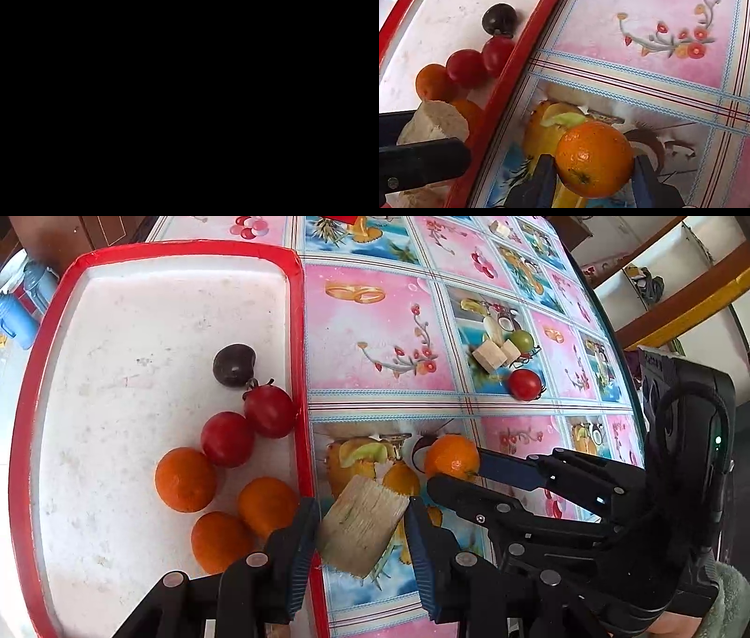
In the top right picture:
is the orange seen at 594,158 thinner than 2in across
Yes

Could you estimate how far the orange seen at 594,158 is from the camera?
Around 4.2in.

